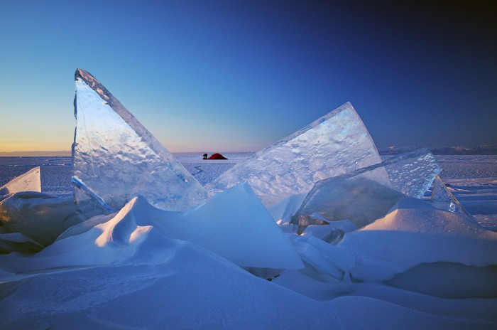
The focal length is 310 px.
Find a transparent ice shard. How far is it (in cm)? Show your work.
Location: (304, 158)
Endpoints: (210, 193), (368, 132)
Size in the image = sqrt((368 - 210)^2 + (193 - 132)^2) = 169 px
Real size: about 145.0 cm
Depth = focal length * real size / size in the image = 310 * 145.0 / 169 = 266.0 cm
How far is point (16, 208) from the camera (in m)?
1.920
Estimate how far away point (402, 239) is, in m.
1.541
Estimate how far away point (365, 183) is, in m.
2.199
